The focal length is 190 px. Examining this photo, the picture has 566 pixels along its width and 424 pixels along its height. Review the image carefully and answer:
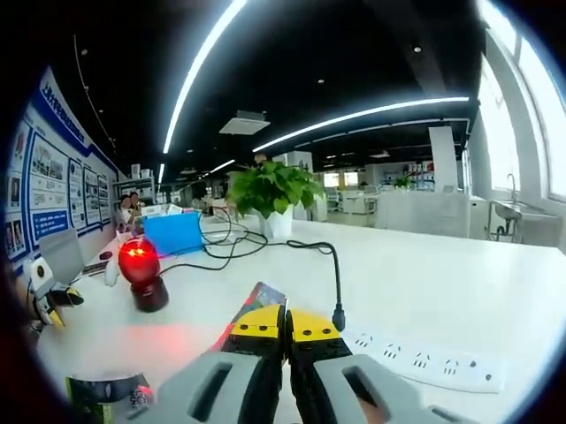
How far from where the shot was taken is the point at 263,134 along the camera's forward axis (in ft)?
14.883

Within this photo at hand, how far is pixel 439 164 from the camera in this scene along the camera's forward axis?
355.8 cm

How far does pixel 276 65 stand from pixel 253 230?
2412 millimetres

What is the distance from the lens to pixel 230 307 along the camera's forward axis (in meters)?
0.291

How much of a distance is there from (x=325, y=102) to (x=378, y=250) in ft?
11.434

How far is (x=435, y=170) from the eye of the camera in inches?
143.10

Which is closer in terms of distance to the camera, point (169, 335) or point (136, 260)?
point (169, 335)

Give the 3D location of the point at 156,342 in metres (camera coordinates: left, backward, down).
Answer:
(0.202, -0.174, 0.183)

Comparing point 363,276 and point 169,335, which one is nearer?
point 169,335

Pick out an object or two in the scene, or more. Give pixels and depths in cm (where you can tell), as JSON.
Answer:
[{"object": "potted plant", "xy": [274, 199], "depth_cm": 65.4}, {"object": "scanner", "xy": [141, 268], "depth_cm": 24.1}, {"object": "blue box", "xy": [172, 234], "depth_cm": 55.0}, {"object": "black cable", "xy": [336, 273]}, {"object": "white power strip", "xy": [416, 358]}]

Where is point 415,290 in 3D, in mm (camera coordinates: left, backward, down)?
(-224, -275, 133)

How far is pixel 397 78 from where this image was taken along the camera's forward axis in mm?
1993

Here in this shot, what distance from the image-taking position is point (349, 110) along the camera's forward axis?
3.341 metres

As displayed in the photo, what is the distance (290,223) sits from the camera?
0.784m

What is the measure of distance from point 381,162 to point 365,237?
5197 millimetres

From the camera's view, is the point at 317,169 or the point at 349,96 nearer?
the point at 349,96

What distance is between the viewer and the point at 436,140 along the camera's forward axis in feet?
11.446

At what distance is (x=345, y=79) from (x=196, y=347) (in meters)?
3.322
